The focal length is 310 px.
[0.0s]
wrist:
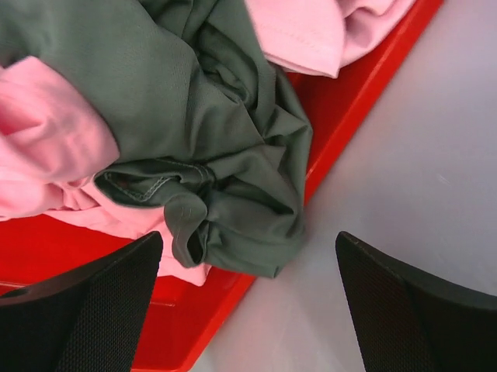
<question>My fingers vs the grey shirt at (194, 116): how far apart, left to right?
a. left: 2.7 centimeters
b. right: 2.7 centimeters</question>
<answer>a. left: 2.7 centimeters</answer>
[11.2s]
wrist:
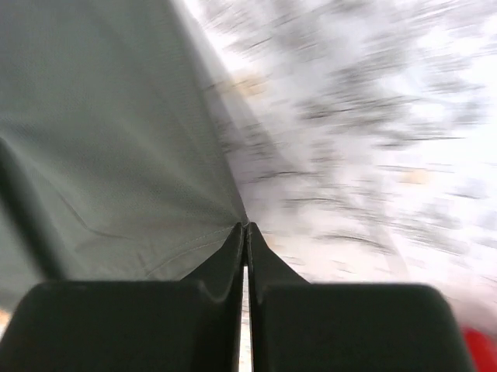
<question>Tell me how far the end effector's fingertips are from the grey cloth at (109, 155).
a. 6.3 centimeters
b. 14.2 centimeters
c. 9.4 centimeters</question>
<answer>c. 9.4 centimeters</answer>
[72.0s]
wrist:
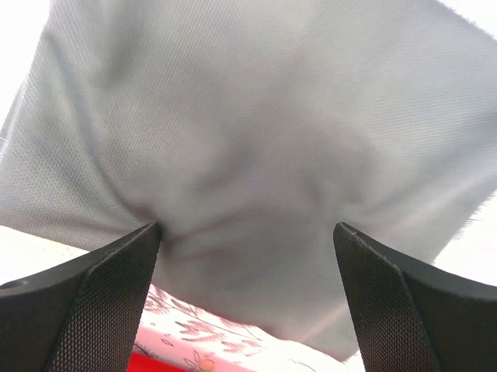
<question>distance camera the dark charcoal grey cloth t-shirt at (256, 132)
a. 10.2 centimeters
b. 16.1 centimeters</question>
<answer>b. 16.1 centimeters</answer>
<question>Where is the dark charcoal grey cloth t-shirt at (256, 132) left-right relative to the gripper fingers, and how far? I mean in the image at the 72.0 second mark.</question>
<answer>Right: 0.5 centimeters</answer>
